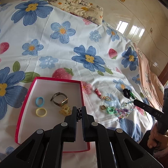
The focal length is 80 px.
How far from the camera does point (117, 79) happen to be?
22.61 inches

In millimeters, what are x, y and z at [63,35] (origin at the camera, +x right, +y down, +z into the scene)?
(-130, -332, 454)

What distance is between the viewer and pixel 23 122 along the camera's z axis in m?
0.180

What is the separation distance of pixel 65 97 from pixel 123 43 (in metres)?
0.822

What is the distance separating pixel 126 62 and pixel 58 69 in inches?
28.03

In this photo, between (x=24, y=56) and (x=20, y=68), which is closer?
(x=20, y=68)

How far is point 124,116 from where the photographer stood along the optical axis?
1.070 ft

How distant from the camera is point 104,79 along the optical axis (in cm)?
49.5

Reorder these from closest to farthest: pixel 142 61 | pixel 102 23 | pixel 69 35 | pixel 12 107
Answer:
1. pixel 12 107
2. pixel 69 35
3. pixel 102 23
4. pixel 142 61

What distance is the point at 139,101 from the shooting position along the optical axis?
7.74 inches

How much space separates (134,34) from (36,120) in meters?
2.276

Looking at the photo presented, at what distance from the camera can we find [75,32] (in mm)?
489

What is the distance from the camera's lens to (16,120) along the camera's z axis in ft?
0.554

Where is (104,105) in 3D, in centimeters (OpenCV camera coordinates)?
(9.5, 9.7, 34.7)

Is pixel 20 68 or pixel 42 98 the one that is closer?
pixel 42 98

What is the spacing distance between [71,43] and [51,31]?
6.55 inches

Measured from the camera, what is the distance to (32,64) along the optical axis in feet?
1.193

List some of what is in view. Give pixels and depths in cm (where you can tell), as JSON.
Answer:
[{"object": "watch", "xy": [60, 99]}, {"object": "red tray", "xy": [24, 103], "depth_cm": 21.1}, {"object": "yellow clip", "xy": [65, 110], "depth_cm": 24.1}, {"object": "beaded necklace", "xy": [125, 108]}]
